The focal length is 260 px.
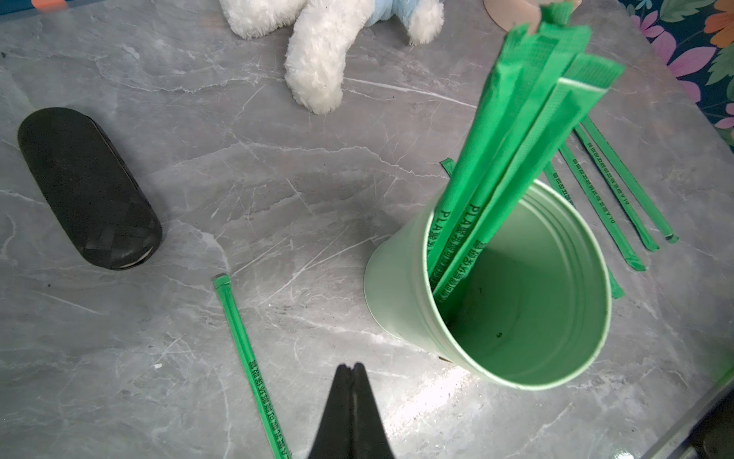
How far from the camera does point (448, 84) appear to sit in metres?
0.35

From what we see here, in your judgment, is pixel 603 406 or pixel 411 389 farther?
pixel 603 406

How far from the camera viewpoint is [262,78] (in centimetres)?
31.4

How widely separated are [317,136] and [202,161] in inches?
5.06

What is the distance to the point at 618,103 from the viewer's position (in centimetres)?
38.3

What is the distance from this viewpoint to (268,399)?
235 millimetres

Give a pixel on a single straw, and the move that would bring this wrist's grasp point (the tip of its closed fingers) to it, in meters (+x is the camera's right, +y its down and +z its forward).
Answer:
[245, 358], offset (-0.102, 0.061, 0.145)

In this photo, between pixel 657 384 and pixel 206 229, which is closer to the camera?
pixel 206 229

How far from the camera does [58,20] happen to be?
0.30 metres

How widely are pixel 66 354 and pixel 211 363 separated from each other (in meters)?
0.12

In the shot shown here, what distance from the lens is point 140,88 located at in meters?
0.29

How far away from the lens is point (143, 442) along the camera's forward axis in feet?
0.71

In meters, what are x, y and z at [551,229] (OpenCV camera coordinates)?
(0.119, -0.001, 0.155)

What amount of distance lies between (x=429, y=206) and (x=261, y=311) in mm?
195

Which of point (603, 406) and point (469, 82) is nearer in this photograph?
point (603, 406)

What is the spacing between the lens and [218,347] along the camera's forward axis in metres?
0.24

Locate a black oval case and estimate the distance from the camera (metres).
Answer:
(86,186), 0.225 metres

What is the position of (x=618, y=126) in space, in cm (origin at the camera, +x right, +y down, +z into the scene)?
(38.4, -14.1, 37.2)

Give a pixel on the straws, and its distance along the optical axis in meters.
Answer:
[528,119], 0.093 meters

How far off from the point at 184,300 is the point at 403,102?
325 mm
